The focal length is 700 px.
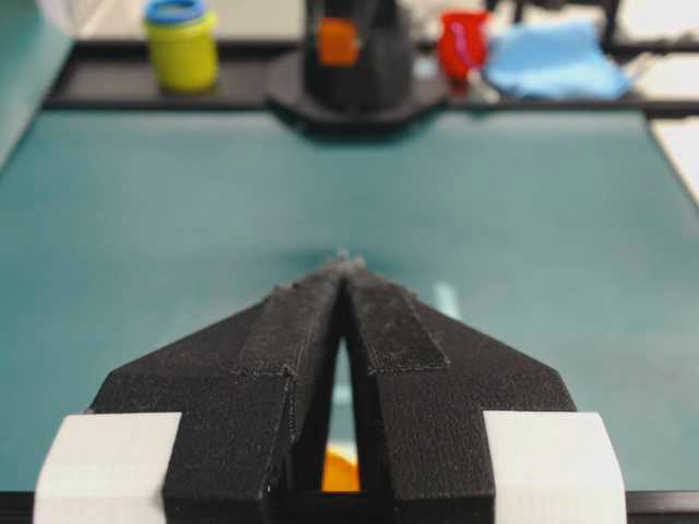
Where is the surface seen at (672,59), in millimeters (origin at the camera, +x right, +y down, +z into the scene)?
(495, -293, 1021)

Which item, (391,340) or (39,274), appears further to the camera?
(39,274)

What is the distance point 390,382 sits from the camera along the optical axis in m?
0.066

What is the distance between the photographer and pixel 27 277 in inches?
22.42

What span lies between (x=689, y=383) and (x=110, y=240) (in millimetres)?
476

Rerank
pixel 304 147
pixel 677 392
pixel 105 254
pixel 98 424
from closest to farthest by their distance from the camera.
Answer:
pixel 98 424
pixel 677 392
pixel 105 254
pixel 304 147

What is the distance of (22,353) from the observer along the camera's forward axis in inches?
19.77

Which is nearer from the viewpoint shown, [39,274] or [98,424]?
[98,424]

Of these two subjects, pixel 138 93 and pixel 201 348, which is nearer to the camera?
pixel 201 348

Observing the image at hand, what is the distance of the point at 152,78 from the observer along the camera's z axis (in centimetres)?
87.7

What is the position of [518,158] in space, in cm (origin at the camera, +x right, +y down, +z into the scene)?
(19.2, -10.5, 73.5)

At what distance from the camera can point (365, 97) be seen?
2.491 ft

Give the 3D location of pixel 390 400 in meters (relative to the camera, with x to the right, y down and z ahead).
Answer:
(0.005, 0.013, 0.064)

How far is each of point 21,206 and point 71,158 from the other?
0.092 meters

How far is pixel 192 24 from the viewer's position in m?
0.820

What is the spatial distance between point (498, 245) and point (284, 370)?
0.566 metres

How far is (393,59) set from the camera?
0.755 metres

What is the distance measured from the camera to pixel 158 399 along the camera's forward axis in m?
0.065

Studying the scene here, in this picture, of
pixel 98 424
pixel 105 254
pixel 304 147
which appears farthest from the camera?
pixel 304 147

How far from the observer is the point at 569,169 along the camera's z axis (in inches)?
28.23

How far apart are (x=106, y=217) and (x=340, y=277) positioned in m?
0.567

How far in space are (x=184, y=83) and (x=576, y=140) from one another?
46.2cm

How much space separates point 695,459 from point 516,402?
45.0 cm
